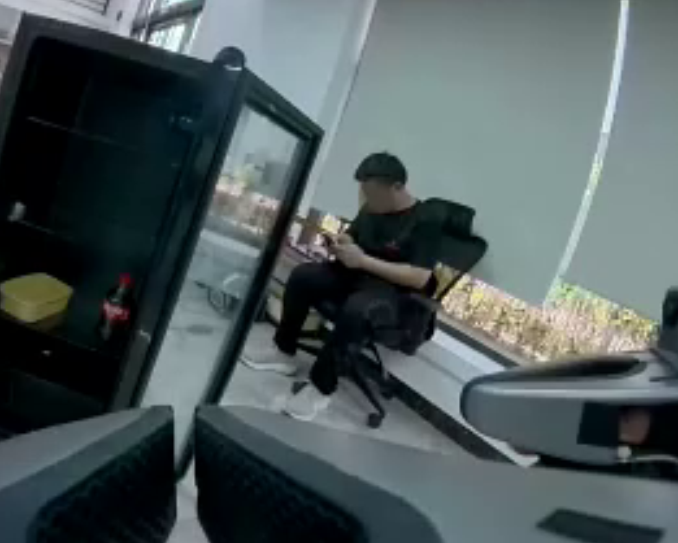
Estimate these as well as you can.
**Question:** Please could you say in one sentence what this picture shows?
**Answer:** A tilted view past a gripper's jaws shows an open black cabinet with a glass door, holding a few items, and a person seated on an office chair near windows with blinds.

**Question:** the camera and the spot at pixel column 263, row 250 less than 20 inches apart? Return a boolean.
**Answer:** false

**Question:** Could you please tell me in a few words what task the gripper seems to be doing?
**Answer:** Possibly reaching into an open fridge

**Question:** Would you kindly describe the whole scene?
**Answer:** The view is tilted, with dark gripper jaws along the bottom edge and an open black fridge-like cabinet on the left that holds a yellow container and a dark bottle with a red cap and label. Beyond its glass door, a person in dark clothes sits on a black office chair, looking down at something in their hands. Behind them are large windows with pale blinds mostly lowered, and a grey object with a rounded end is at the right.

